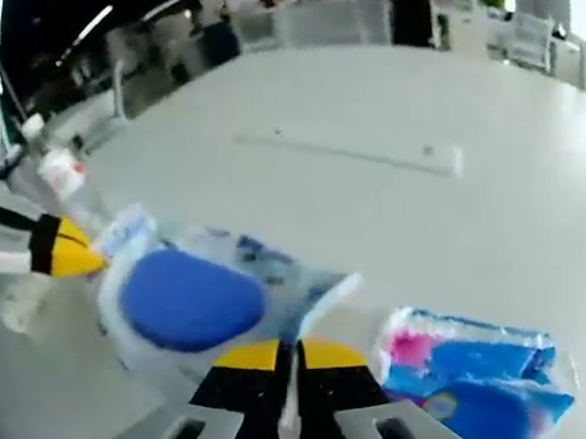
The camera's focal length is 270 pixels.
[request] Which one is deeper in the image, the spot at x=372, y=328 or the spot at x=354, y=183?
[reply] The spot at x=354, y=183.
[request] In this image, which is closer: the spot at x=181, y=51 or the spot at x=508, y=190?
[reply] The spot at x=508, y=190.
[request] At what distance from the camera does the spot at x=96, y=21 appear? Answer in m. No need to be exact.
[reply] 2.50 m.
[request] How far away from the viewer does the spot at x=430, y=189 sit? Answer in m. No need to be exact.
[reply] 0.23 m.
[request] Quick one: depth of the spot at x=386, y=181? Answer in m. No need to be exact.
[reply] 0.25 m.
